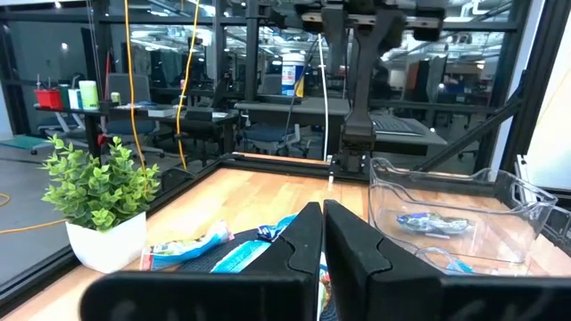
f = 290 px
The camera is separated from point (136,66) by 3.53 m.
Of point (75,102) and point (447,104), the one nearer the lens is point (75,102).
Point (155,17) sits 3.38 m from the camera.
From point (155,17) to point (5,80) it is 2.14 m.
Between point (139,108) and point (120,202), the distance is 1.91 m.
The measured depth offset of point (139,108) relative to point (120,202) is 1.66 m.
